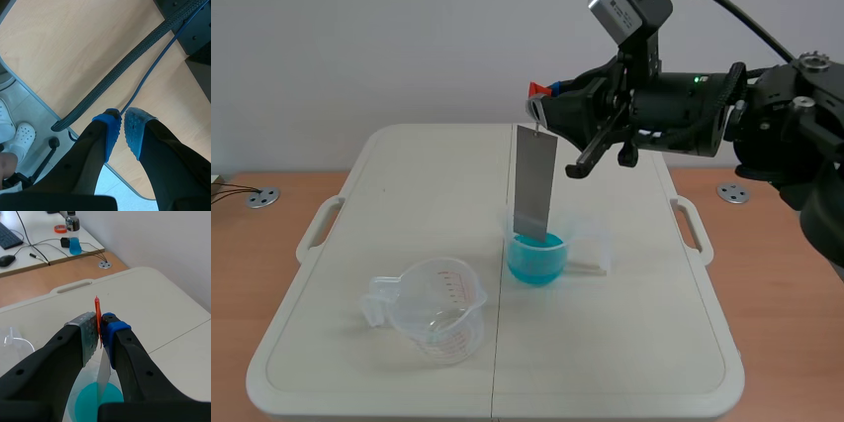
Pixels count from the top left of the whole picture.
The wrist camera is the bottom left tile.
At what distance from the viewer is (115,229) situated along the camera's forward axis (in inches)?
35.53

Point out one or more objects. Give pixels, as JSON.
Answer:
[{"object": "orange handle", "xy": [97, 309]}]

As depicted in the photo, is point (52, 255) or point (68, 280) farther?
point (52, 255)

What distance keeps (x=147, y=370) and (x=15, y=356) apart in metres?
0.296

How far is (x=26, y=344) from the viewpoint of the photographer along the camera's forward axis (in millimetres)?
277

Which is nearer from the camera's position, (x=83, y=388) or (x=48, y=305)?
(x=83, y=388)

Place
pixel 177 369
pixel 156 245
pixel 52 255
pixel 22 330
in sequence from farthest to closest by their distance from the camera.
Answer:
pixel 52 255, pixel 156 245, pixel 22 330, pixel 177 369

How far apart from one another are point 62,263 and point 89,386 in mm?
776

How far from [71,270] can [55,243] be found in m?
0.279

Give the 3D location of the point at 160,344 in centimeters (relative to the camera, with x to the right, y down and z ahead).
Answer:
(12.3, 6.3, 37.6)

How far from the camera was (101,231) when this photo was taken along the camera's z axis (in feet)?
3.388

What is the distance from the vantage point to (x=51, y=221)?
48.89 inches

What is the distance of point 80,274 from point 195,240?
53.2cm

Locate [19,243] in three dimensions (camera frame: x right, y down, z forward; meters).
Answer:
(-0.494, -0.420, 1.011)

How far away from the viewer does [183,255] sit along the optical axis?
0.606 m

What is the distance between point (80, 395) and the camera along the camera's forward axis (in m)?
0.280

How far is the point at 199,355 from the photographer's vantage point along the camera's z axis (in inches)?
14.15

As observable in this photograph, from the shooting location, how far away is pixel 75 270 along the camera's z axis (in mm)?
888
